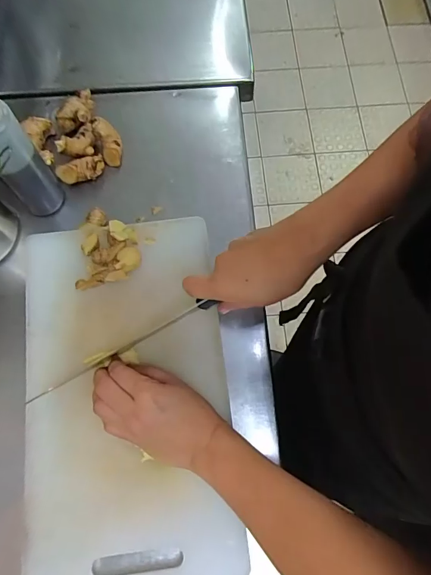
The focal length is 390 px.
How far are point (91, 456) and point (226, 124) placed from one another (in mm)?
434

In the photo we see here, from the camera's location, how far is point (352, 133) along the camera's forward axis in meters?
1.488

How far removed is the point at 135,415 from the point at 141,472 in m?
0.081

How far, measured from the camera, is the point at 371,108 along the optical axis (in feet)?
4.948

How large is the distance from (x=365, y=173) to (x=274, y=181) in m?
1.153

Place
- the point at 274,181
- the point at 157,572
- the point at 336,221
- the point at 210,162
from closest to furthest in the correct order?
1. the point at 336,221
2. the point at 157,572
3. the point at 210,162
4. the point at 274,181

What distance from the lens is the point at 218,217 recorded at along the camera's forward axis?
49.2 centimetres

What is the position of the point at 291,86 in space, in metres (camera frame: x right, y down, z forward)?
(0.298, -0.790, 1.543)

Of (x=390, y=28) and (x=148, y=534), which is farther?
(x=390, y=28)

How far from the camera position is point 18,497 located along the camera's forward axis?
40.6cm

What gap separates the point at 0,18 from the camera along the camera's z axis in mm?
588

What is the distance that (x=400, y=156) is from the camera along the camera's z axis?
0.305 meters

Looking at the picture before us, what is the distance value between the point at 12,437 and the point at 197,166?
386 mm

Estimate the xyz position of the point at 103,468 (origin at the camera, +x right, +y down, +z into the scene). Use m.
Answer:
(-0.112, 0.180, 0.391)

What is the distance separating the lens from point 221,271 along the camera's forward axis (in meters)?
0.364

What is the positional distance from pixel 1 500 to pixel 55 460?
0.078 meters

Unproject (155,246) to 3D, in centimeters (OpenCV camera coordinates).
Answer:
(-6.9, -4.7, 45.1)

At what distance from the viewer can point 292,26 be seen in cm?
161.5

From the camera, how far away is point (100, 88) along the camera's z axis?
0.533 m

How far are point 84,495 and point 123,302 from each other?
0.196 metres

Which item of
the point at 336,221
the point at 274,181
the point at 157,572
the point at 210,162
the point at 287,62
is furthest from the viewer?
the point at 287,62

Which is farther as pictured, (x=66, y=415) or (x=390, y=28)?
(x=390, y=28)
